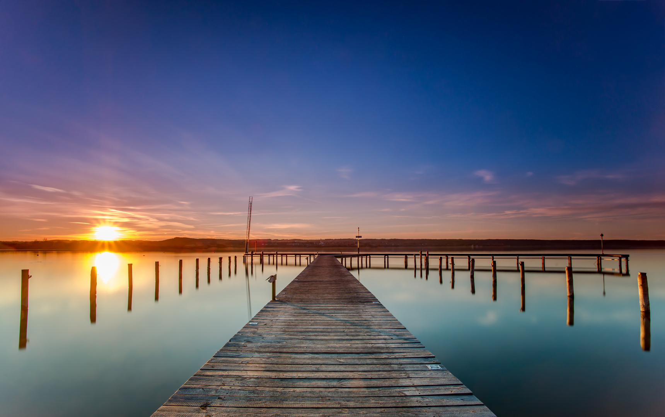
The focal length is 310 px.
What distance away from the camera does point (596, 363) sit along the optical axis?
8.80 meters

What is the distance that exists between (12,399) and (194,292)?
1426cm

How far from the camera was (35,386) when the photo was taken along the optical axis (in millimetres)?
7766

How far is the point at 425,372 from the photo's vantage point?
441 centimetres

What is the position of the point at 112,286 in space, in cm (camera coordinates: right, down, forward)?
(-1708, 606, 2434)

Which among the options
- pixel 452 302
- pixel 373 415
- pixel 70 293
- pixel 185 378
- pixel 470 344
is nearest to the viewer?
pixel 373 415

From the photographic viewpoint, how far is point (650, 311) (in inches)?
587

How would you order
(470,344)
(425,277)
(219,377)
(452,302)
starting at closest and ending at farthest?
(219,377) → (470,344) → (452,302) → (425,277)

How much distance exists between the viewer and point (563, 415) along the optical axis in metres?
6.16

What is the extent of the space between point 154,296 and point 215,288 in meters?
4.21

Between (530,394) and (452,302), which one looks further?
(452,302)

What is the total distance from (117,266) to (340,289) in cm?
4179

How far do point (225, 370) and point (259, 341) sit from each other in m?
1.37

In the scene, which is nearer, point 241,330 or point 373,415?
point 373,415

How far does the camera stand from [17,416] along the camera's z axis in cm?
644

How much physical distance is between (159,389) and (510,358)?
946cm

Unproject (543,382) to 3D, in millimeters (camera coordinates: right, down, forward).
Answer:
(5059, 4187, 7512)

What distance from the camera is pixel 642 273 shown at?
431 inches

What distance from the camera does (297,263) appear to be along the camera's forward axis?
149 feet

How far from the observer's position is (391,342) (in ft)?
18.9

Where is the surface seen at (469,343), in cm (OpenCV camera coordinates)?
(455, 450, 1043)

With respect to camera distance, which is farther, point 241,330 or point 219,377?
point 241,330

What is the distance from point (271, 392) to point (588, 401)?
7062 millimetres
